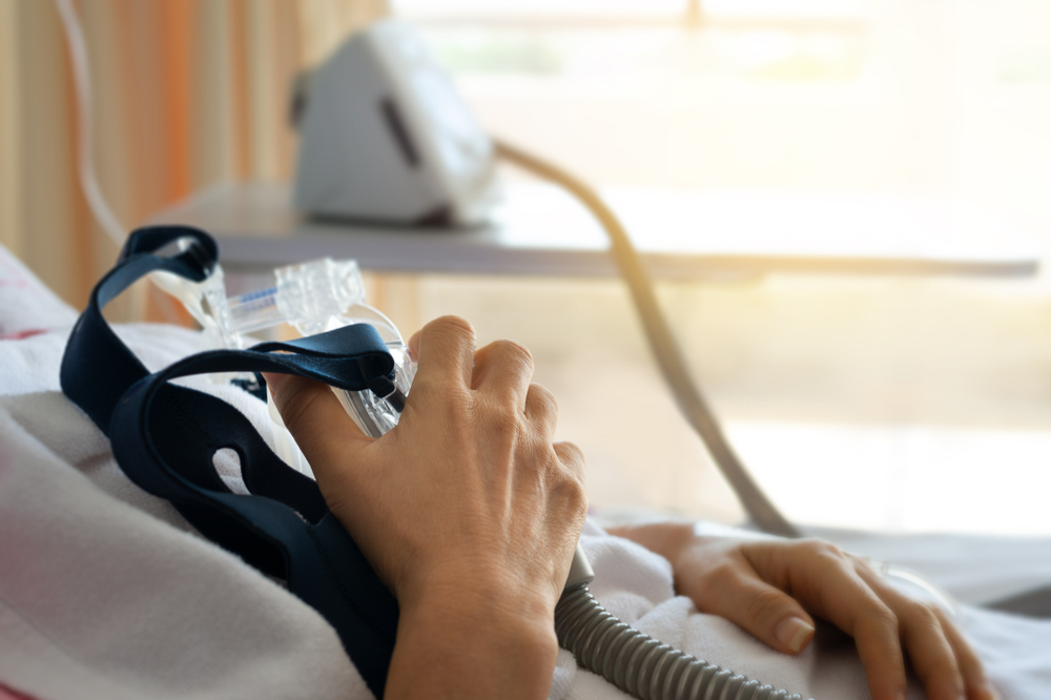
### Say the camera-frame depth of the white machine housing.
~97.8 cm.

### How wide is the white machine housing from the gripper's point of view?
~16.8 cm.

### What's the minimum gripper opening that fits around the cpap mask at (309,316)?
~8.8 cm.

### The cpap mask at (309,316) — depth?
~54.3 cm.

